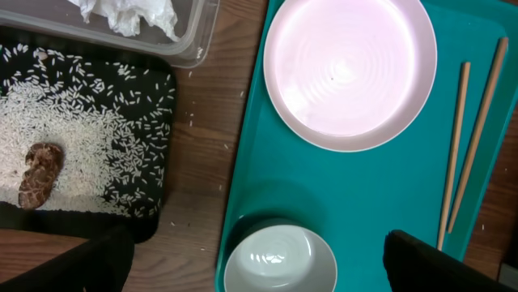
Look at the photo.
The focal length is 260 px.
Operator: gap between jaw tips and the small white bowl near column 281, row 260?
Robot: Approximately 25.1 centimeters
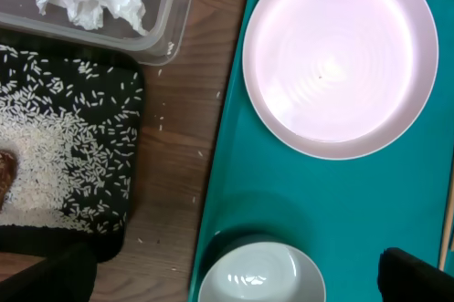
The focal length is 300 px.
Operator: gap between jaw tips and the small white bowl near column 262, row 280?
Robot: Approximately 25.0 centimeters
